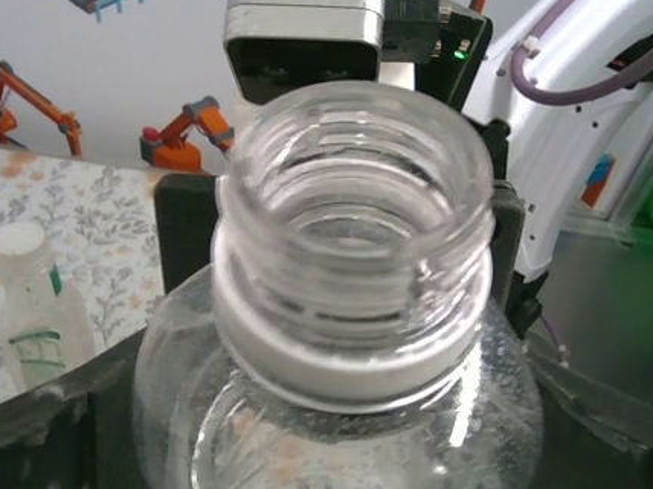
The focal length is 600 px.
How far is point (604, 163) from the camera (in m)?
0.856
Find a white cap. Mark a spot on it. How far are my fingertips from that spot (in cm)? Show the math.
Where the fingertips would meet: pixel (325, 335), depth ≈ 14.9 cm
White cap: pixel (19, 244), depth ≈ 42.8 cm
Ahead = object depth - fingertip depth = 42.8 - 14.9 = 27.9 cm
Right of the fingertips ≈ -21.8 cm
Down from the fingertips ≈ -3.0 cm
Total distance = √(ahead² + right² + down²) = √(27.9² + (-21.8)² + (-3.0)²) = 35.5 cm
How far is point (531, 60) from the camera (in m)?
0.355
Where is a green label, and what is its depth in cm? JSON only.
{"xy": [37, 349], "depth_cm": 48.7}
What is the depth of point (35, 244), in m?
0.431
